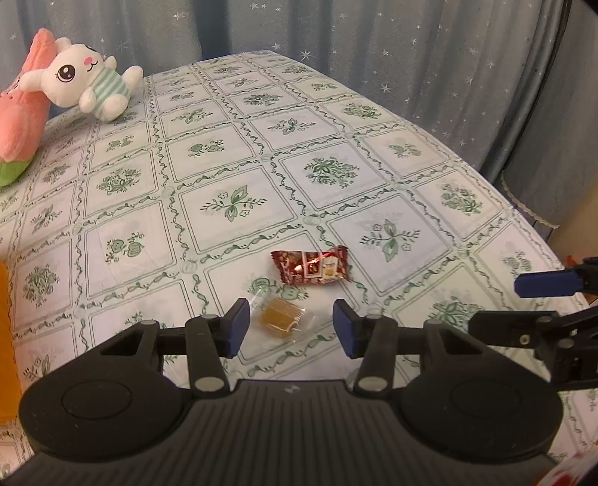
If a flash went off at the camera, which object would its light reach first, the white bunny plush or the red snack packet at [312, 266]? the red snack packet
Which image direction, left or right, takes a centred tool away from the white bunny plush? right
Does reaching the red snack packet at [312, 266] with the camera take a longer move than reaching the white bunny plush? no
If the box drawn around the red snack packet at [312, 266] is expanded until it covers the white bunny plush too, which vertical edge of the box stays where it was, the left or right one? right
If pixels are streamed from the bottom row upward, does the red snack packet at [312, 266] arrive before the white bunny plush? yes
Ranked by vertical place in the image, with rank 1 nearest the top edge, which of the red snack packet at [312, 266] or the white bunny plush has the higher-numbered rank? the red snack packet
